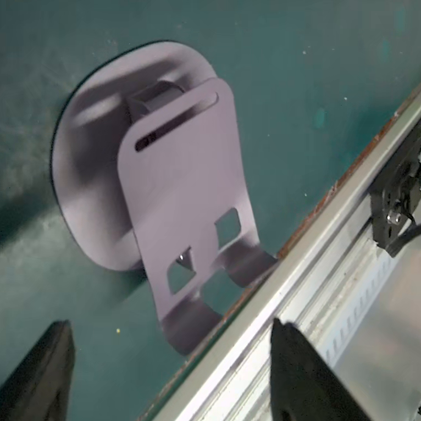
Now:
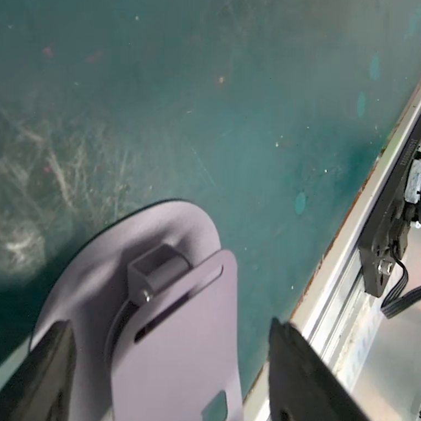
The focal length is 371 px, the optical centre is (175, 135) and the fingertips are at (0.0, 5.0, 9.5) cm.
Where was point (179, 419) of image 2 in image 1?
[193, 225]
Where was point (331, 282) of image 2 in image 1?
[339, 217]
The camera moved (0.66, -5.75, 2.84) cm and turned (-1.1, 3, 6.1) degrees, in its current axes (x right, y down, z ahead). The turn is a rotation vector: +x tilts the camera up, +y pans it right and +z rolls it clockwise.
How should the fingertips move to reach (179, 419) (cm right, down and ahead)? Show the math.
In image 1: (193, 225)
Lens distortion: small
With the camera's turn undone = (193, 225) rotated by (1.1, -3, -6.1) degrees = (183, 216)
Parallax in y = 216 - 419 = -203 px
Pixels from centre = 216 - 135 = 81 px
Depth = (focal length * move down - pixels from centre * move ahead) / parallax = (371 * (-5.75) - 81 * 2.84) / (-203) = (-2133.25 - 230.04) / (-203) = -2363.29 / (-203) = 11.6 cm
Right of the camera ≈ 0.1 cm
Down from the camera ≈ 8.3 cm
From the fingertips = (right, down, depth) - fingertips = (0.1, 8.3, 11.6) - (0.0, 5.0, 9.5) = (0.1, 3.3, 2.1) cm
Between the fingers? no
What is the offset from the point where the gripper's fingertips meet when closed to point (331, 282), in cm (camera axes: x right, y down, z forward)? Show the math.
In image 1: (339, 217)
Lens distortion: small
With the camera's turn undone = (339, 217) rotated by (1.1, -3, -6.1) degrees = (323, 191)
Parallax in y = 191 - 282 = -91 px
Pixels from centre = 191 - 135 = 56 px
Depth = (focal length * move down - pixels from centre * move ahead) / parallax = (371 * (-5.75) - 56 * 2.84) / (-91) = (-2133.25 - 159.04) / (-91) = -2292.29 / (-91) = 25.2 cm
Right of the camera ≈ 10.6 cm
Down from the camera ≈ 9.4 cm
From the fingertips = (right, down, depth) - fingertips = (10.6, 9.4, 25.2) - (0.0, 5.0, 9.5) = (10.6, 4.4, 15.7) cm
Between the fingers? no
